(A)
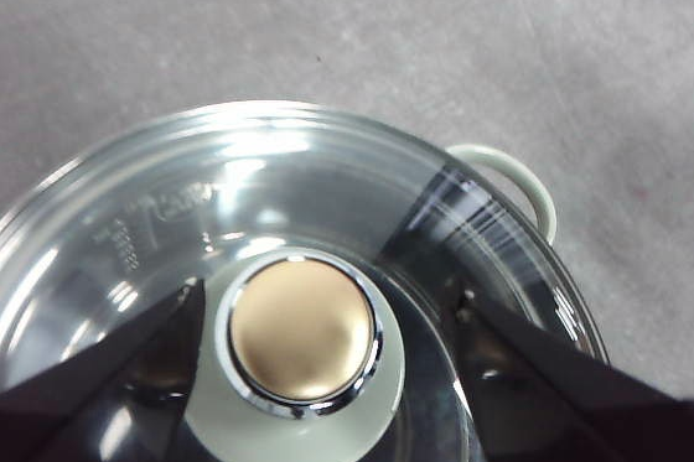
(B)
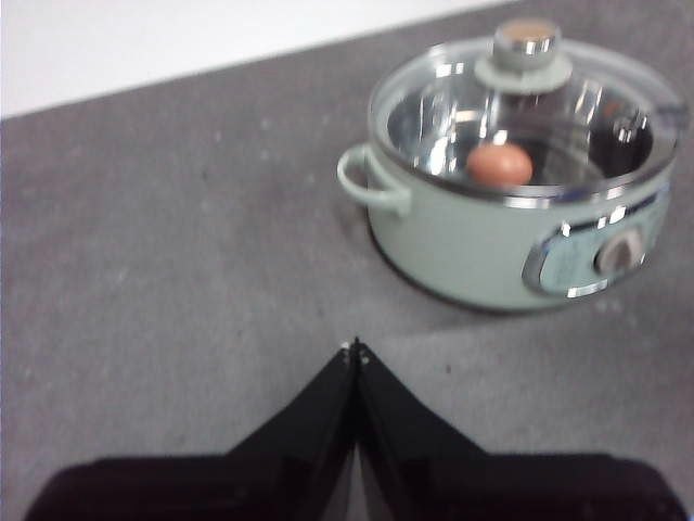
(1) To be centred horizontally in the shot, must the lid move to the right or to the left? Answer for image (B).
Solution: left
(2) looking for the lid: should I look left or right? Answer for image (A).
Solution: left
